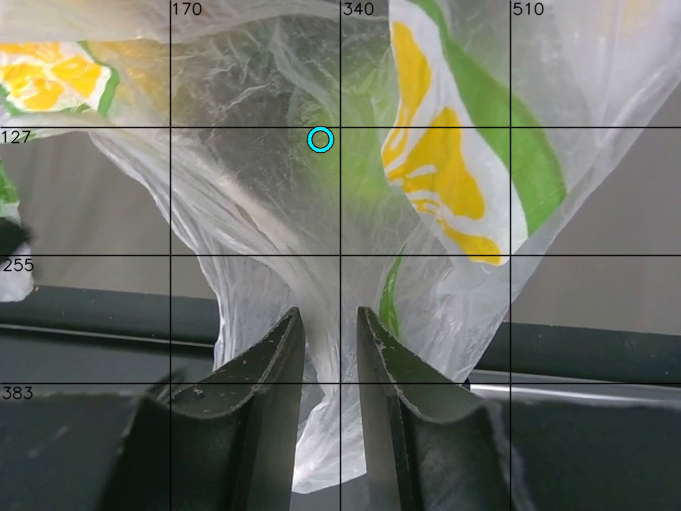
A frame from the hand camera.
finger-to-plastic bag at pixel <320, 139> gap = 4 inches.
